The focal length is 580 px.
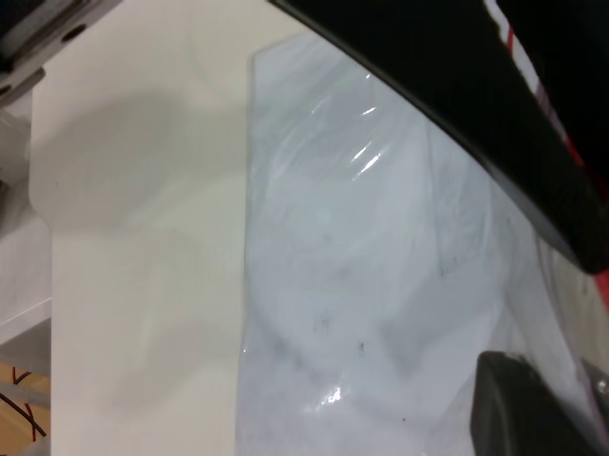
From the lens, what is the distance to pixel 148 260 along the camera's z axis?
34.6 cm

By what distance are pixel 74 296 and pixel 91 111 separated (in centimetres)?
16.0

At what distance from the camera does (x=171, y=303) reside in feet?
1.06

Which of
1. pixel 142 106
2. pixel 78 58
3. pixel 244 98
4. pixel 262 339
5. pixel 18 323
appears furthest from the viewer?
pixel 18 323

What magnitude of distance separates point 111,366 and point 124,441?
0.04 metres

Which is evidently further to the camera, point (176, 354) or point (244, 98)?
point (244, 98)

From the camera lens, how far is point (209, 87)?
390 millimetres

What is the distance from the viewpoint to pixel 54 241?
0.40 metres

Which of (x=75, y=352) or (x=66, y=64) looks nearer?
(x=75, y=352)

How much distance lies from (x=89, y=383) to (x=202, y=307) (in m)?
0.08

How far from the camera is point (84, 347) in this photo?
1.120 ft

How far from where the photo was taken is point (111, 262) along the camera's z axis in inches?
14.24

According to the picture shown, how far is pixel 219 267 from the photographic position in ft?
1.04

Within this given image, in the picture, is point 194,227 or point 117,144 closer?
point 194,227

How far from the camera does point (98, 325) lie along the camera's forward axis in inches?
13.52

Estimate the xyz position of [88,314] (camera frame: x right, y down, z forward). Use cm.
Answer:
(-12.8, 5.0, 35.2)

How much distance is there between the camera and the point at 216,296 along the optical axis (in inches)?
12.16

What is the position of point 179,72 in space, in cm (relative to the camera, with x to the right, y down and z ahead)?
(-8.5, -11.5, 41.5)

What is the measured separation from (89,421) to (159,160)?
0.17m

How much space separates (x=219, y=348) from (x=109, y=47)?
0.30 meters

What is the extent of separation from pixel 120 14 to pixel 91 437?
0.35 m

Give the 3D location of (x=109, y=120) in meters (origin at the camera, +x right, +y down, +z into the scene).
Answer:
(-0.140, -0.084, 0.432)

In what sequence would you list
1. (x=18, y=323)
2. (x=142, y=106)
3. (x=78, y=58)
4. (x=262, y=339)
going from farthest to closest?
1. (x=18, y=323)
2. (x=78, y=58)
3. (x=142, y=106)
4. (x=262, y=339)
